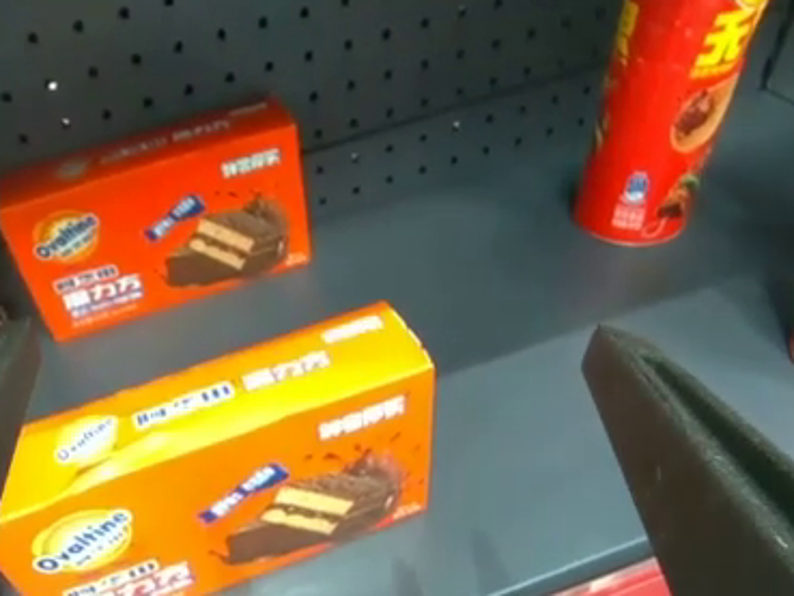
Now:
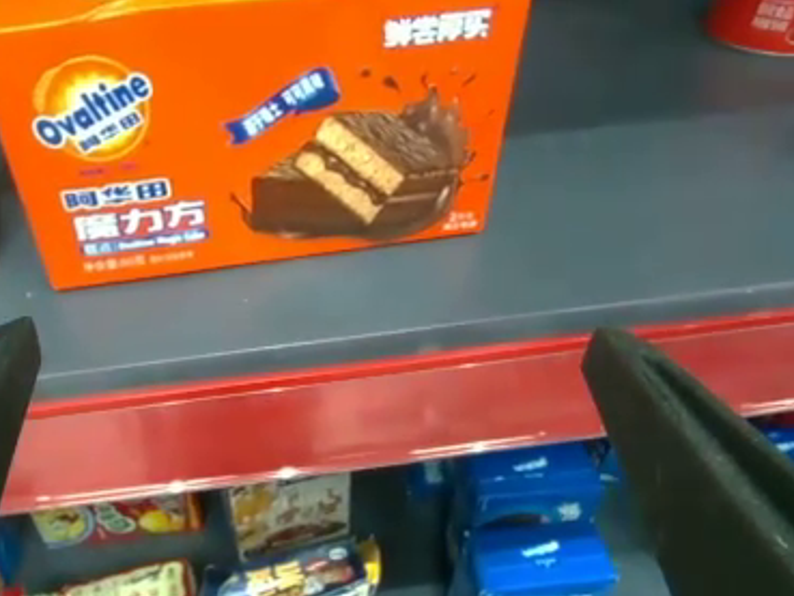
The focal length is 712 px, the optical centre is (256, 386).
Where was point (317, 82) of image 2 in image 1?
[269, 472]
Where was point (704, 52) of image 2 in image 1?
[579, 249]
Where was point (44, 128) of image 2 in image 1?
[43, 563]
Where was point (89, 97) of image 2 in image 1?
[79, 536]
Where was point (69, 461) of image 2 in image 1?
out of view
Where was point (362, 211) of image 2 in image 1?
[322, 529]
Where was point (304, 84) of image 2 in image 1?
[258, 476]
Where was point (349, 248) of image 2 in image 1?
[316, 552]
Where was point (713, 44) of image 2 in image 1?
[583, 232]
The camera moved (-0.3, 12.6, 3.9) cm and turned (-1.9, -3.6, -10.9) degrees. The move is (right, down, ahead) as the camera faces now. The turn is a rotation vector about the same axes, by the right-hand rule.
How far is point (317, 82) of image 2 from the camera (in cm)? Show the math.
Match in image 1: (269, 472)
Lens distortion: small
With the camera's turn undone = (269, 472) rotated by (1.9, 3.6, 10.9) degrees = (299, 454)
Parallax in y = 454 - 82 = 372 px
Pixels from centre = 454 - 386 = 68 px
Depth = (focal length * move down - pixels from centre * move ahead) / parallax = (712 * 12.6 - 68 * 3.9) / 372 = (8971.2 - 265.2) / 372 = 8706 / 372 = 23.4 cm
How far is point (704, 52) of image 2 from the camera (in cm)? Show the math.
Match in image 1: (579, 249)
Lens distortion: small
With the camera's turn undone = (579, 249) rotated by (1.9, 3.6, 10.9) degrees = (660, 290)
Parallax in y = 290 - 52 = 238 px
Pixels from centre = 290 - 386 = -96 px
Depth = (focal length * move down - pixels from centre * move ahead) / parallax = (712 * 12.6 - (-96) * 3.9) / 238 = (8971.2 - (-374.4)) / 238 = 9345.6 / 238 = 39.3 cm
